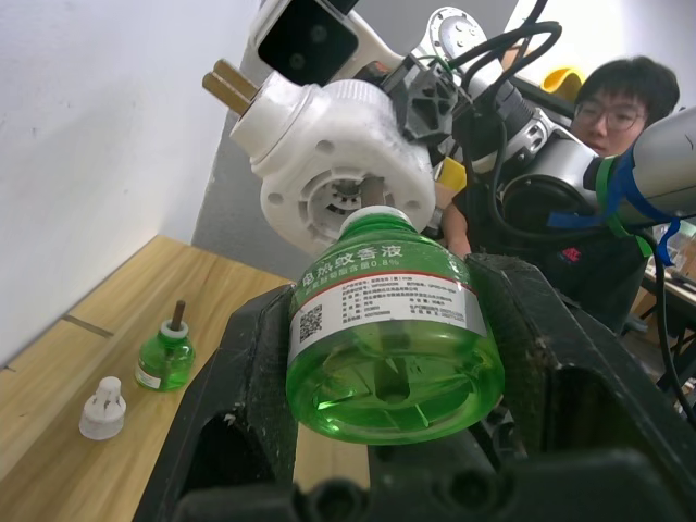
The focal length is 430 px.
- What's the actual width across the white cap, in millimeters? A rough figure will do.
- 24 millimeters
- The white cap: how long, in millimeters? A rough figure will do.
- 41 millimeters
- how far is the bottle from the person in real life
[millimeters] A rough figure will do.
- 1048 millimeters
- Depth to the white cap, please. [millimeters] A rough figure will do.
- 270 millimeters
